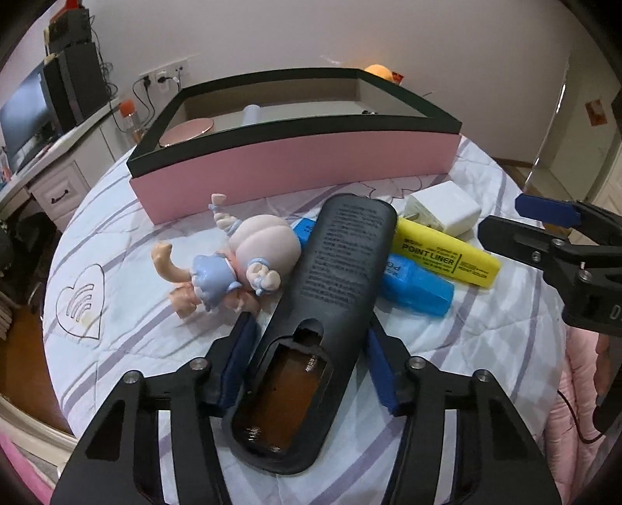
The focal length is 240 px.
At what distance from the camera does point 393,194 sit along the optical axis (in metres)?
0.181

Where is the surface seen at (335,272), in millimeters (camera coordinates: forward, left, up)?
(111, -14, -8)

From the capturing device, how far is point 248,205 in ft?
0.569

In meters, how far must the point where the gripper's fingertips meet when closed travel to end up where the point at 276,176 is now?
0.102

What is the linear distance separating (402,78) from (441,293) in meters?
1.440

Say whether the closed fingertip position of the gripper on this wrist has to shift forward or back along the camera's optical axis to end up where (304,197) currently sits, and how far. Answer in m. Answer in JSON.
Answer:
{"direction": "forward", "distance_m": 0.048}

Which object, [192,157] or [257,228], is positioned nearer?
[257,228]

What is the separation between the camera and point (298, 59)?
85.4cm

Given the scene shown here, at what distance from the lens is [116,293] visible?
4.85 inches

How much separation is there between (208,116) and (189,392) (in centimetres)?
35.5

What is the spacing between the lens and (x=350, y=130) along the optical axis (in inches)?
6.00

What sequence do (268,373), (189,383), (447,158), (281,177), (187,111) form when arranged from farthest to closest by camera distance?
(187,111), (447,158), (281,177), (268,373), (189,383)

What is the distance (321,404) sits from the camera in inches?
3.16

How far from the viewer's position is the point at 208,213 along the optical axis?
0.555ft

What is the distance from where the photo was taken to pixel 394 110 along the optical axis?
25.2cm

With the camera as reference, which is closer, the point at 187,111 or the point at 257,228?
the point at 257,228

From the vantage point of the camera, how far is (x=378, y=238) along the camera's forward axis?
0.390ft

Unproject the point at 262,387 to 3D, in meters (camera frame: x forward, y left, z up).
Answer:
(0.087, 0.018, -0.055)

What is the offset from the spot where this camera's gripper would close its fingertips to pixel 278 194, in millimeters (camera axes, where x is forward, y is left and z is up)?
(50, 20, 82)

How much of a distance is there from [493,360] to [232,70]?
1258mm

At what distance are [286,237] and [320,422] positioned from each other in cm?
8.7

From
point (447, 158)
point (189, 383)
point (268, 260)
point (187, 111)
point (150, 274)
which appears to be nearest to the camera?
point (189, 383)

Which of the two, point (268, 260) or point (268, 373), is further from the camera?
point (268, 260)

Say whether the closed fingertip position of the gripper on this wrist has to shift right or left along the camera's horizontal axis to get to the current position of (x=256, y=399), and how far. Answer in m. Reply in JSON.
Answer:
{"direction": "left", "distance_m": 0.020}

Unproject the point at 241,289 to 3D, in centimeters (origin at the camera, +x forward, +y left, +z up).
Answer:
(11.7, 3.2, -1.7)

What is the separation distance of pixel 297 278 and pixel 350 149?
0.362ft

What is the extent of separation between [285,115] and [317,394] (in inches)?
12.25
